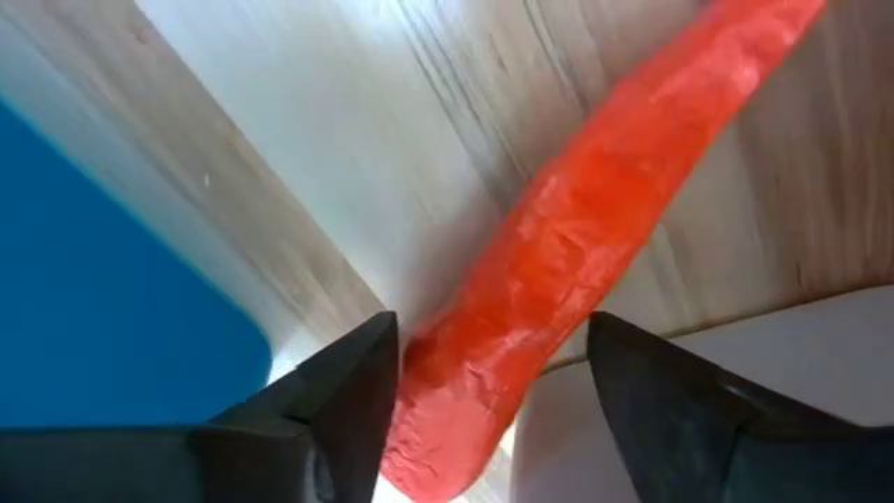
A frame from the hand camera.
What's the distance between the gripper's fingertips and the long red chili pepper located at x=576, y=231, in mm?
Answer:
Approx. 35 mm
